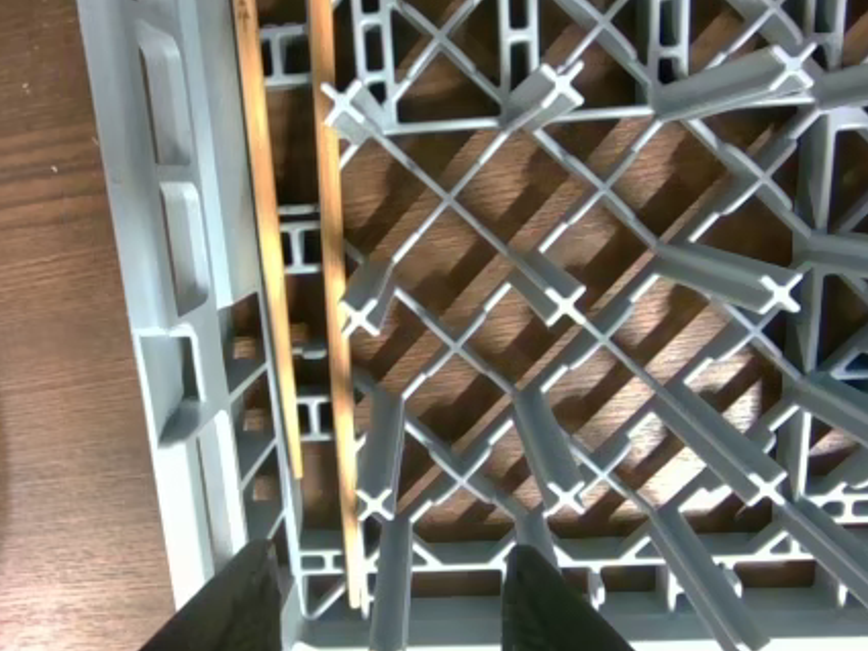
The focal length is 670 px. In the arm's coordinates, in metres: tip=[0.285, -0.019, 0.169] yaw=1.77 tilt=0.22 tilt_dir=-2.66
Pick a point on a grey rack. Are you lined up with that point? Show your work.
Grey rack: at (160, 376)
Where the gripper would land: (409, 327)
Offset right in the picture ≈ -0.064 m
Offset up in the picture ≈ 0.005 m, ignoring height (the point only appears below the landing spot because of the viewpoint)
Picture right, in the arm's axes = (cos(yaw), sin(yaw)) = (cos(1.77), sin(1.77)) = (-0.198, 0.980)
Picture up, in the arm's axes = (-sin(yaw), cos(yaw)) = (-0.980, -0.198)
Move = offset right · picture right + offset up · picture up = -0.064 · (-0.198, 0.980) + 0.005 · (-0.980, -0.198) = (0.008, -0.064) m
Target = tip + move = (0.285, -0.019) + (0.008, -0.064) = (0.293, -0.083) m
Length of the move = √(0.008² + (-0.064)²) = 0.064 m
Lined up (within 0.02 m)? 0.064 ≥ 0.02, so no
